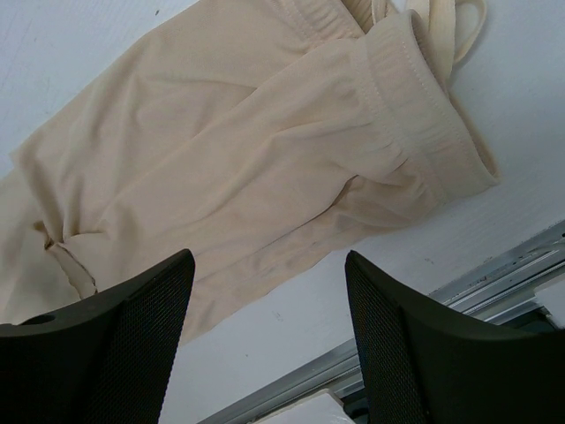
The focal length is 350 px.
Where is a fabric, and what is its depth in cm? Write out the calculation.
Position in the image: (263, 134)
Edge pixels: (143, 37), (271, 289)
Size in pixels = sqrt((271 - 143)**2 + (289 - 37)**2) = 283 px
Actual size ~ 22.7 cm
Distance = focal length * actual size / size in pixels = 350 * 22.7 / 283 = 28.1 cm
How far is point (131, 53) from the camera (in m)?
0.26
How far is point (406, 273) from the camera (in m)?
0.28
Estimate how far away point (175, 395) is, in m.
0.42
